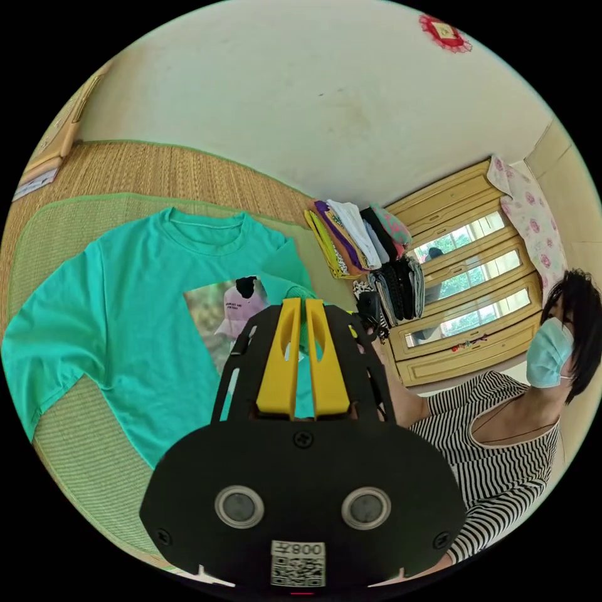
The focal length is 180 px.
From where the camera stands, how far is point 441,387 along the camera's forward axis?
5.208 ft

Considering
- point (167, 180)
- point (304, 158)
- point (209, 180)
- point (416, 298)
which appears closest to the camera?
point (167, 180)

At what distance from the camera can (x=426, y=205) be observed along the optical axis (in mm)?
1335

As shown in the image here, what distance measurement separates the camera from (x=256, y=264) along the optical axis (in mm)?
510

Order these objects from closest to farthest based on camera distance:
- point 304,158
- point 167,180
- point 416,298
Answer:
point 167,180
point 304,158
point 416,298

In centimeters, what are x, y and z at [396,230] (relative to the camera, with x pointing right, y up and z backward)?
(67.8, 56.2, -113.6)

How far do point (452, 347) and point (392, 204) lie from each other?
1.674 meters

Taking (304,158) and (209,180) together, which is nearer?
(209,180)

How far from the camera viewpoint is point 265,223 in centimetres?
60.8

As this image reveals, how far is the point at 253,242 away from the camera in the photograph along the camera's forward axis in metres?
0.522

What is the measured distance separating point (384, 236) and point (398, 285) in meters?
0.393

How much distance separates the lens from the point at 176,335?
286mm

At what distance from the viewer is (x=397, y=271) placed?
1266mm

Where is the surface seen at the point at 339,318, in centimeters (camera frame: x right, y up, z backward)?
(2.1, -0.8, -10.3)

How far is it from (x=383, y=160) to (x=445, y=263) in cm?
118.6

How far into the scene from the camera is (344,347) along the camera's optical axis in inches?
3.36

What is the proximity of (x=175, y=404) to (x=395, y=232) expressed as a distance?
4.855 ft

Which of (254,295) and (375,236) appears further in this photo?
(375,236)

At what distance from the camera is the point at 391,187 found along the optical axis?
123.3 centimetres

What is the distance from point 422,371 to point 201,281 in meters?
2.295

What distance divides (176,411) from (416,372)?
7.505 feet

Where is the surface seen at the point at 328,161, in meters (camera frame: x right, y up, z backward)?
(0.131, 0.787, -0.763)

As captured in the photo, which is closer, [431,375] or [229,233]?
[229,233]
